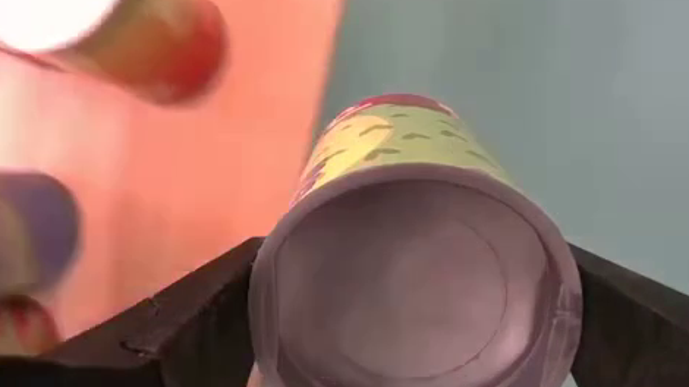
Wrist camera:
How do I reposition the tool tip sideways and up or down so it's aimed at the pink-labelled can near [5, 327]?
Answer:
18.4 cm to the left / 9.2 cm down
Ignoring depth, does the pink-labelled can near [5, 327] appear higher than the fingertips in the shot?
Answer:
no
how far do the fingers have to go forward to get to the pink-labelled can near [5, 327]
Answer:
9.2 cm
